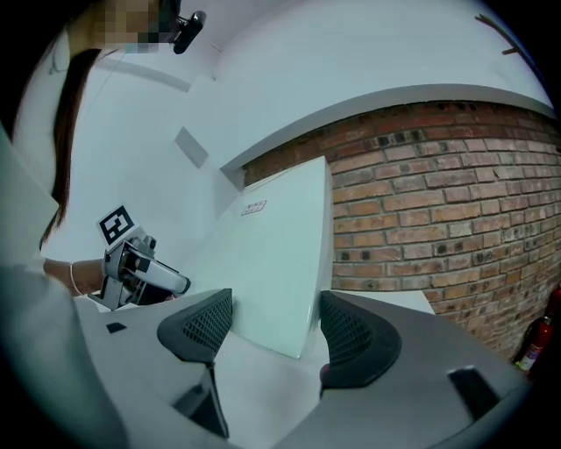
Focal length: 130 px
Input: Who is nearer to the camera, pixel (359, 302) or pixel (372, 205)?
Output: pixel (359, 302)
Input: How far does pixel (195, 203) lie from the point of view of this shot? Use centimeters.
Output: 65.3
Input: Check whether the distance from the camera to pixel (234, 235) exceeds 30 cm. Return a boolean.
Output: false
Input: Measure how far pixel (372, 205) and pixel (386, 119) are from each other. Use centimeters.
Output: 34.5
